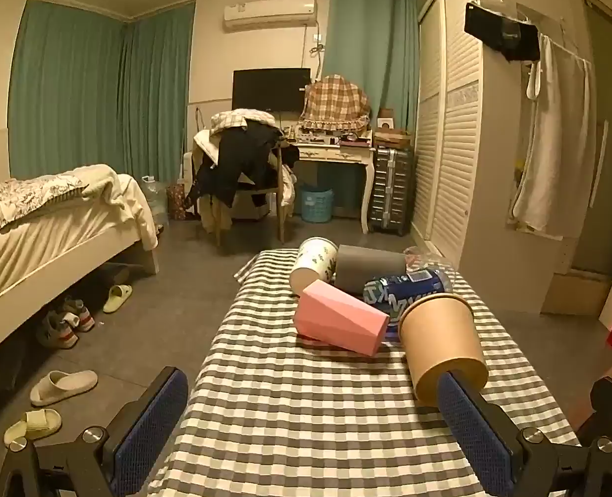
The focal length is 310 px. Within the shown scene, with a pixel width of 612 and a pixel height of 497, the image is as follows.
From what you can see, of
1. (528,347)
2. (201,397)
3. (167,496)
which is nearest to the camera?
(167,496)

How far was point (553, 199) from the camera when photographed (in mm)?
1064

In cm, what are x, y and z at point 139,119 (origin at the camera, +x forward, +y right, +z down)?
(296.1, -191.9, -156.1)

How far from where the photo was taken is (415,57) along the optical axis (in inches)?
89.82

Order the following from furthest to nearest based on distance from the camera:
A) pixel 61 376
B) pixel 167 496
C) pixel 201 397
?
pixel 61 376 > pixel 201 397 > pixel 167 496

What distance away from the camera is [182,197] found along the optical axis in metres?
2.716

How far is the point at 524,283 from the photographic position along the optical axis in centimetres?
129.1

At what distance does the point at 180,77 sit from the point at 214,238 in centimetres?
198.6

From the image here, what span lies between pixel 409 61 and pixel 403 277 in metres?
2.762

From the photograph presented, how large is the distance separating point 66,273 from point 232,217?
168.8cm

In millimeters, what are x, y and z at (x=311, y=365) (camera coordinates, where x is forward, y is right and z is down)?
(310, 6, 124)

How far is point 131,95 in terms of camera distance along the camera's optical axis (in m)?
2.859

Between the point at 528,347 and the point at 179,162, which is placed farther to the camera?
the point at 179,162

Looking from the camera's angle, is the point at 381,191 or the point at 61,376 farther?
the point at 381,191

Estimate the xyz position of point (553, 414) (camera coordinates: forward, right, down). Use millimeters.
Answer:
(210, 270, 170)

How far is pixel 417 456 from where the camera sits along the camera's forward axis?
0.198m

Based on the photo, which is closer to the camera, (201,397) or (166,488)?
(166,488)

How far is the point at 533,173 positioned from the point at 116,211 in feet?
6.449

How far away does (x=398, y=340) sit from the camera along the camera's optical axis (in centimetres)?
34.7

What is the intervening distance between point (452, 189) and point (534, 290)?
0.750 meters

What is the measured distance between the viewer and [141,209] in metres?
1.436

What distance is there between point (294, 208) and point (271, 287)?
2453 mm

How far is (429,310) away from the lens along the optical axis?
0.281 m
